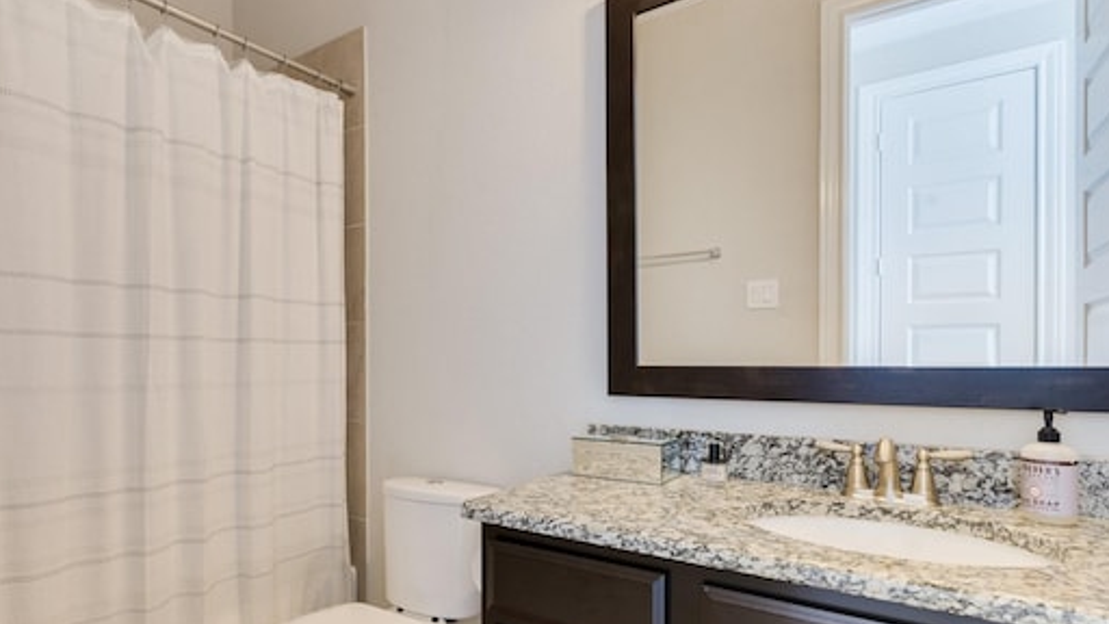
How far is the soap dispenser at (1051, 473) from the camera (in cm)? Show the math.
Endpoints: (1047, 409), (1047, 522)
Physical size ≈ 17.9 cm
Size in the image = 522 - 409 = 113 px
Focal length ≈ 620 px
Distance from the camera = focal length * physical size / size in the image = 620 * 17.9 / 113 = 98.2 cm
